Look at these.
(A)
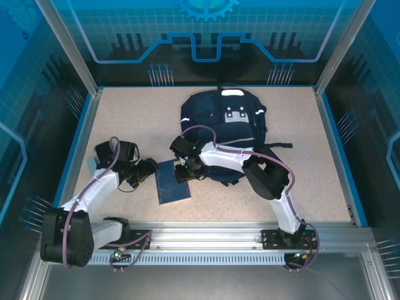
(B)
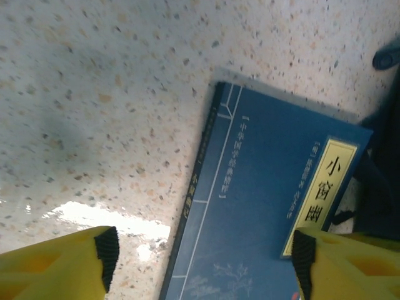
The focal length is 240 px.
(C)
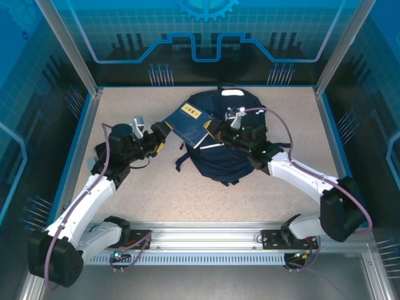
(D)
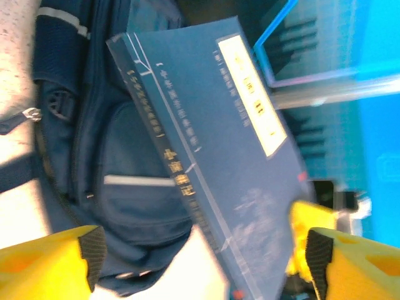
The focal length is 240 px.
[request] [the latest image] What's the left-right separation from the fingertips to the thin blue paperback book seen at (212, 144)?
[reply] Probably 0.005 m to the right.
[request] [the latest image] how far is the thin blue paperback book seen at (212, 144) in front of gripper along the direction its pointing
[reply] About 0.062 m, forward only.
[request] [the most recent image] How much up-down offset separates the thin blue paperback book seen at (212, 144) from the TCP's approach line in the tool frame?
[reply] Shift 0.010 m up to line up.
